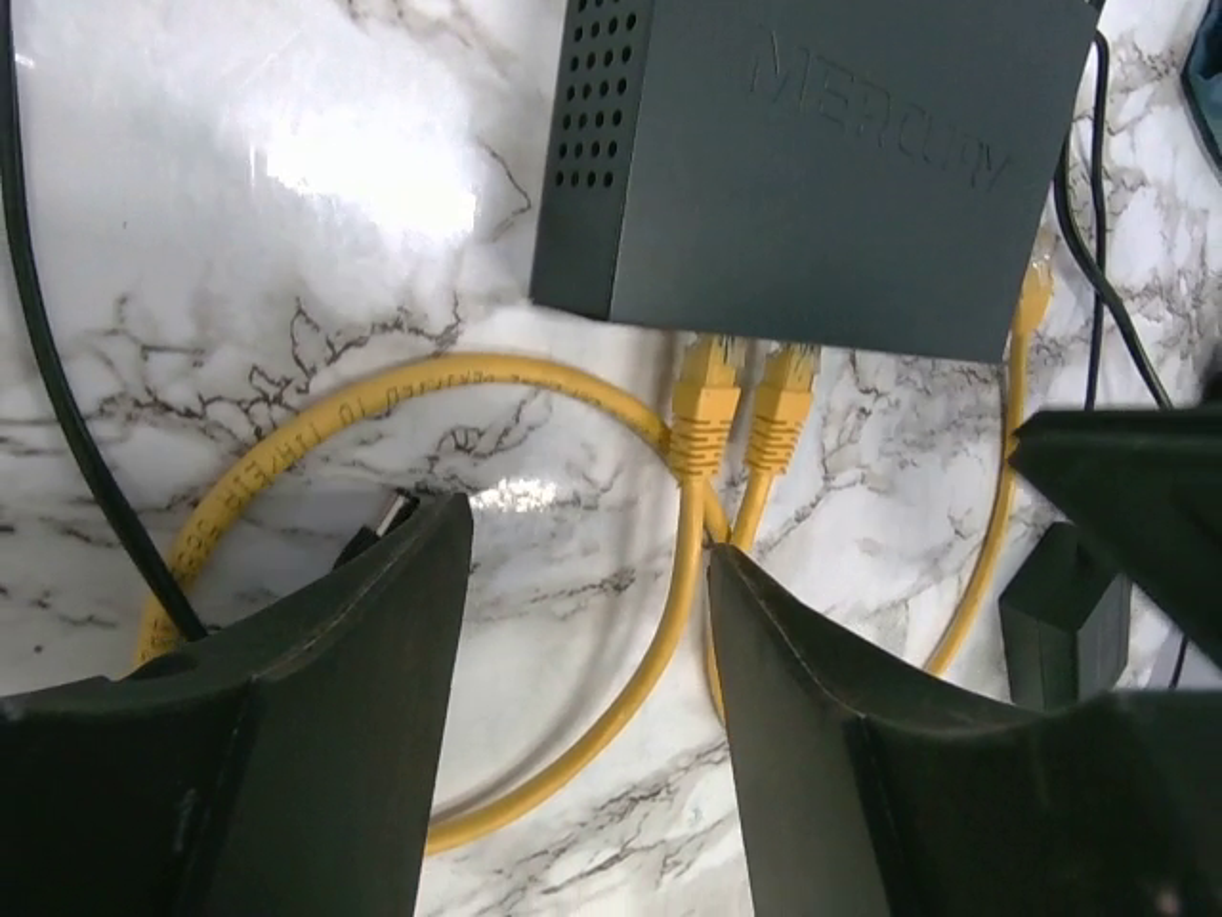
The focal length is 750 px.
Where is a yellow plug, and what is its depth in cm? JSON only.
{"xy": [701, 402], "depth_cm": 16.3}
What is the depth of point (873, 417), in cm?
24.1
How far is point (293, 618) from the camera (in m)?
0.089
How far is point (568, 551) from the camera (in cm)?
17.6
